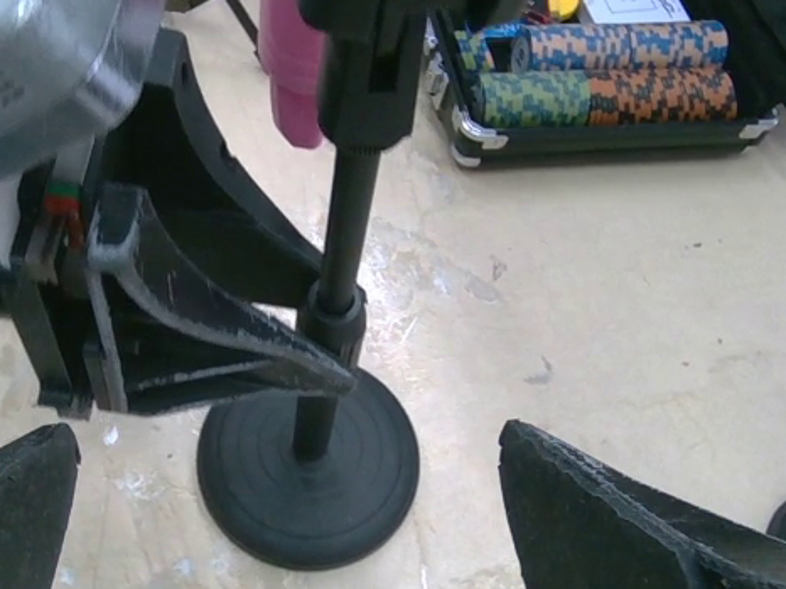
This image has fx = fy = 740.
Input: how far is the small round-base stand seen at [309, 475] in front of gripper along the direction its pointing
(in cm)
Output: 11.6 centimeters.
Input: How far apart sideways are the gripper tips and the small round-base stand seen at [309, 475], and in what direction, in cm?
Output: Right 1.1 centimeters.
